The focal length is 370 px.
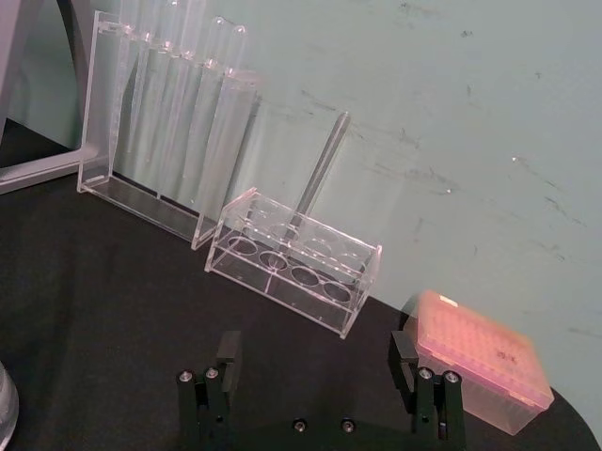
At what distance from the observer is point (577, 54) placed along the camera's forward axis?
300 mm

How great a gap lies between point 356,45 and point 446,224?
198 millimetres

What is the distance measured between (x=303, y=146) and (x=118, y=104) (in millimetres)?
201

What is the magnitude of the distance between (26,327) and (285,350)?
0.191 metres

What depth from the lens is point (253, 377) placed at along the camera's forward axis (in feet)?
0.930

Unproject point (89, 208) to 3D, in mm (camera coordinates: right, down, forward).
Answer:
(-223, -19, 393)

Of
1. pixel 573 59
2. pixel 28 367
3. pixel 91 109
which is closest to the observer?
pixel 28 367

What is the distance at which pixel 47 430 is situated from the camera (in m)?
0.204

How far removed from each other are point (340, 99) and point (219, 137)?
143 mm

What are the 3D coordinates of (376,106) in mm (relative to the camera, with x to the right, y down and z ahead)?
(76, -117, 361)

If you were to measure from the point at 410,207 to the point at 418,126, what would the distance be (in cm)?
8.3

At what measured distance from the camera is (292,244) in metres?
0.423

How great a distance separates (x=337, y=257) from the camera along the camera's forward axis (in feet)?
1.390

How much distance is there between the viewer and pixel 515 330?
0.401 meters

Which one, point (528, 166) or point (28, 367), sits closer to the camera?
point (28, 367)

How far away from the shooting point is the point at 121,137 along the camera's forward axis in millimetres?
445

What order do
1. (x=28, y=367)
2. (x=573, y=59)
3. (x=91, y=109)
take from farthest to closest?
(x=91, y=109) > (x=573, y=59) > (x=28, y=367)

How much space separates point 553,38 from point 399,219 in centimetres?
20.2

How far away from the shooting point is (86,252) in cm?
33.4

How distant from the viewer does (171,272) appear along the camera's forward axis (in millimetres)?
352

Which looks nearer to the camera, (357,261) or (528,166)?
(528,166)

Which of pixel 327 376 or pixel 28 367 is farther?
pixel 327 376

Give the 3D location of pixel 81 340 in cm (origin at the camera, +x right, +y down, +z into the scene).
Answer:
(-15.2, 8.1, 25.8)
